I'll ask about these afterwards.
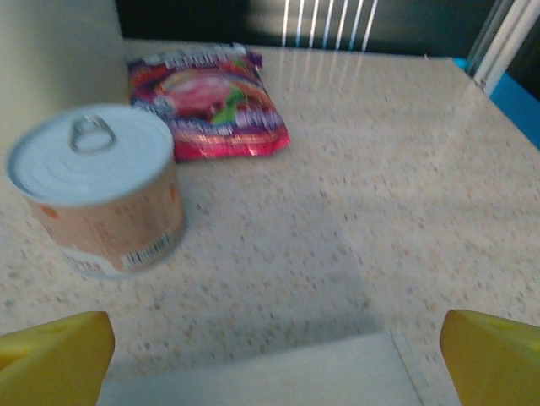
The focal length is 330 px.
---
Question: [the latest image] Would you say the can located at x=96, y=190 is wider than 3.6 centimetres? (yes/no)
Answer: Yes

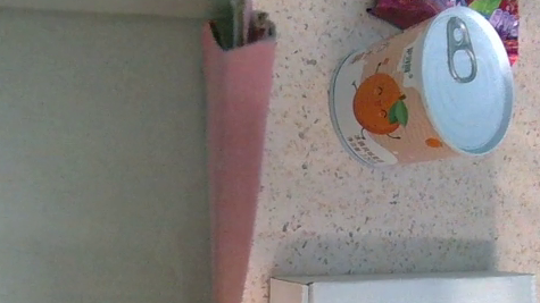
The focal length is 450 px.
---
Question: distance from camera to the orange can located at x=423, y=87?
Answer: About 20.8 centimetres

